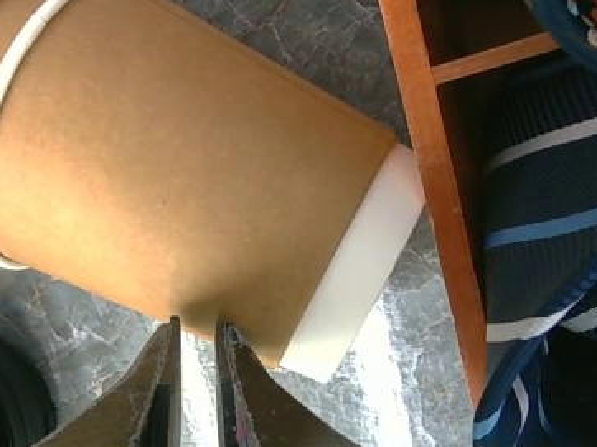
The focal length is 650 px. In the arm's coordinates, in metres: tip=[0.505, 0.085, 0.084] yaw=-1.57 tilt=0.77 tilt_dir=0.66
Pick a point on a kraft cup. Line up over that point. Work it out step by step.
Kraft cup: pixel (167, 174)
Going straight down, the gripper lands at: (198, 340)
Error right in the picture ≈ -0.003 m
Error up in the picture ≈ 0.039 m
Picture right, in the arm's axes = (cos(yaw), sin(yaw)) = (cos(-1.57), sin(-1.57)) = (0.001, -1.000)
Picture up, in the arm's axes = (-sin(yaw), cos(yaw)) = (1.000, 0.001)
Move = error right × picture right + error up × picture up = -0.003 × (0.001, -1.000) + 0.039 × (1.000, 0.001) = (0.039, 0.003) m
New position = tip + move = (0.505, 0.085) + (0.039, 0.003) = (0.544, 0.088) m
Distance to move = √(0.039² + 0.003²) = 0.039 m
Lined up already (within 0.02 m)? 0.039 ≥ 0.02, so no
